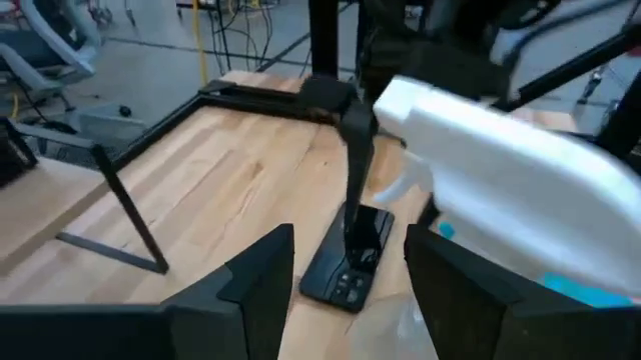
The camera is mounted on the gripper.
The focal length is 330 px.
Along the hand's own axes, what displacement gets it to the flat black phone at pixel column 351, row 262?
2.2 cm to the right, 16.7 cm down, 23.6 cm forward

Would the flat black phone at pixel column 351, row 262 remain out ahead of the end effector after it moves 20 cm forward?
yep

